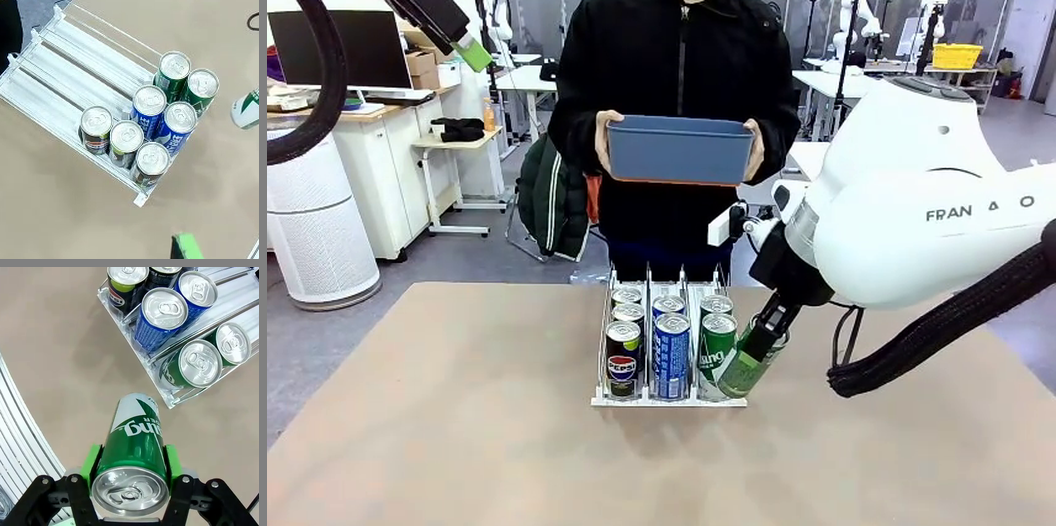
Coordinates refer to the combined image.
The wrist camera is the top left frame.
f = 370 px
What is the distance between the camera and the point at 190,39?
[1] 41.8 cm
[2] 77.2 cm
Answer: 2
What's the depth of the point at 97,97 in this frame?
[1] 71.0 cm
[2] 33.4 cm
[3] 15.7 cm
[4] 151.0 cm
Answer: 1
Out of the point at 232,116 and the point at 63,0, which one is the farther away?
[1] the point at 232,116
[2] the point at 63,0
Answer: 2
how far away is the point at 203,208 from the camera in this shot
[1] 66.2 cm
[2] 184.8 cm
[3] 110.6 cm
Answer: 1
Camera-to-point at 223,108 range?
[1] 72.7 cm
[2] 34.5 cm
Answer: 1
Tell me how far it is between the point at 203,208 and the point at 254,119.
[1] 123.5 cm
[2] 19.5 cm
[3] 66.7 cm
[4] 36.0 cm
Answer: 2
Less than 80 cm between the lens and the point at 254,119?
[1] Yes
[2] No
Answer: 1
